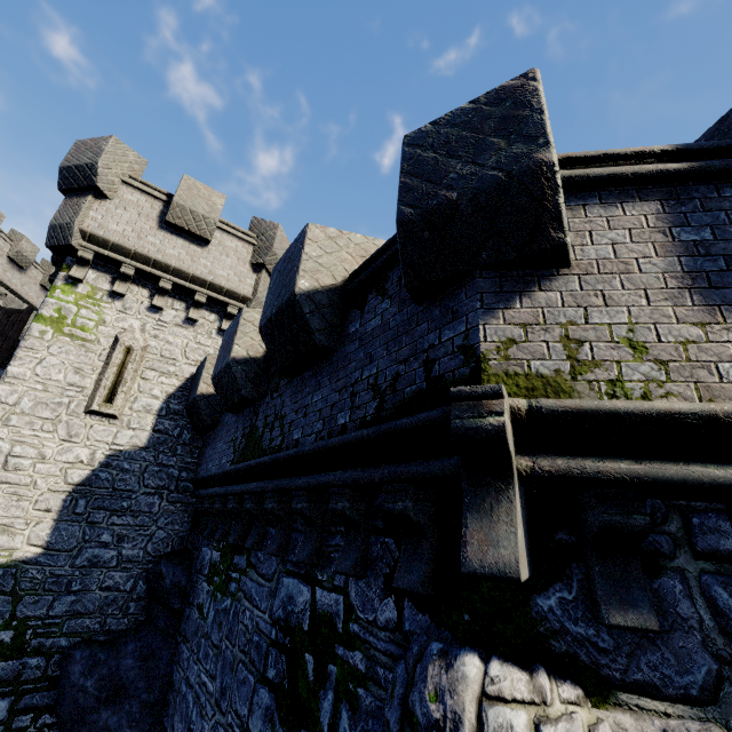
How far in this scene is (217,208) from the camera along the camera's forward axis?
11914 millimetres

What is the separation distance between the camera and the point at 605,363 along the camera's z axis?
2564 mm

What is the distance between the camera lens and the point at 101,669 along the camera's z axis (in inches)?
307

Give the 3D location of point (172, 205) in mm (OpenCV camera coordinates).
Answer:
(-5889, -4881, 11117)

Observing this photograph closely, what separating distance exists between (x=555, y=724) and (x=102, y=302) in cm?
1220

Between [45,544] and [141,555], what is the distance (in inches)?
76.3

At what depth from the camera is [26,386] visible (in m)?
8.70

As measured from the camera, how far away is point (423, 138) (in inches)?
146

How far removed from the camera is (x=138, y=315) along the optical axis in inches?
416

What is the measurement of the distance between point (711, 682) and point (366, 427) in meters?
2.94

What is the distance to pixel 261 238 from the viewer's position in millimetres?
12992

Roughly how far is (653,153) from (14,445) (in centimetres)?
1223

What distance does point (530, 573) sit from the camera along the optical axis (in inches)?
101

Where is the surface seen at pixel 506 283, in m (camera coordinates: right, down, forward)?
(1.14, -0.67, 2.97)

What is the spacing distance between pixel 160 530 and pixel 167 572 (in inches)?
42.1

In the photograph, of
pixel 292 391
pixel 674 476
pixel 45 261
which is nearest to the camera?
pixel 674 476

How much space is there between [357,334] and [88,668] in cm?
943

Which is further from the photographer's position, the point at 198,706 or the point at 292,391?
the point at 198,706

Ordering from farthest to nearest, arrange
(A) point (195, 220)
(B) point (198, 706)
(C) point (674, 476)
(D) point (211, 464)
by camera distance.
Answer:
(A) point (195, 220)
(D) point (211, 464)
(B) point (198, 706)
(C) point (674, 476)

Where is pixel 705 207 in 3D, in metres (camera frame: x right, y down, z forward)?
(2.76, -1.29, 2.98)

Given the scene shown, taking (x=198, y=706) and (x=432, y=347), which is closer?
(x=432, y=347)

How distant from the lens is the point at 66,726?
7.41m

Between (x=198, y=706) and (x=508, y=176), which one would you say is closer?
(x=508, y=176)
